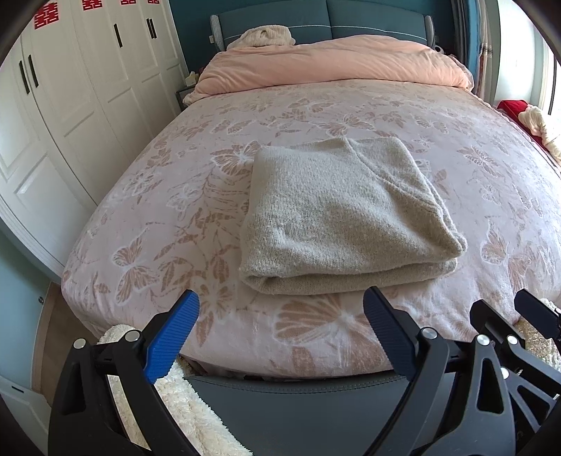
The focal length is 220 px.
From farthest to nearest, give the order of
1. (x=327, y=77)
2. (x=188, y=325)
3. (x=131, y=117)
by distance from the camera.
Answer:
(x=131, y=117) > (x=327, y=77) > (x=188, y=325)

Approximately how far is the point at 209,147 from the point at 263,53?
30.56 inches

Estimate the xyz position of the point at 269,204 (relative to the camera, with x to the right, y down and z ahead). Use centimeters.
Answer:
(-1.2, -2.5, 22.6)

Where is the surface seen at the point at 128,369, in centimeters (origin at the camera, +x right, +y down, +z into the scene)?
(-5.0, 4.7, 4.7)

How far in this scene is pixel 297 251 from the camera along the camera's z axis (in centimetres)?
20.0

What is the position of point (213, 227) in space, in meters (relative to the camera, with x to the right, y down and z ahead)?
(-0.099, 0.000, 0.312)

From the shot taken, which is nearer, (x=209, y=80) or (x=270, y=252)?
(x=270, y=252)

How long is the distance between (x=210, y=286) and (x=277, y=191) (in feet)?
0.462

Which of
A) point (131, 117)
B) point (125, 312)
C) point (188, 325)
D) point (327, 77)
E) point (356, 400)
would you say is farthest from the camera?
point (131, 117)

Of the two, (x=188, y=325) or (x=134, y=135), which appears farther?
(x=134, y=135)

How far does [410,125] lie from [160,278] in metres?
0.660

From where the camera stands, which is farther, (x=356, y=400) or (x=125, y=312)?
(x=125, y=312)

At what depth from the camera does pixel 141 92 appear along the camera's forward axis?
43.40 inches

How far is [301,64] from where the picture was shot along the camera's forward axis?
784 mm

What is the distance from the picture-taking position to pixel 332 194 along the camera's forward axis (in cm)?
22.7

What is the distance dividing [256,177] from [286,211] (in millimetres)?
100

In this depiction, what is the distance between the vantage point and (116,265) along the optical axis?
11.33 inches

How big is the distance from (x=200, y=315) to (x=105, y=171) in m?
1.226

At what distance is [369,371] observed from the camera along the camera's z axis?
0.190 m

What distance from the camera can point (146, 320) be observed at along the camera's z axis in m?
0.229

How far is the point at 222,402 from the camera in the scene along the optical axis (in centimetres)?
18.6

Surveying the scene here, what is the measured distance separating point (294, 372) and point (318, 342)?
0.046m

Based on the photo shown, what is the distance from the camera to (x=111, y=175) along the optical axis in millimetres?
977
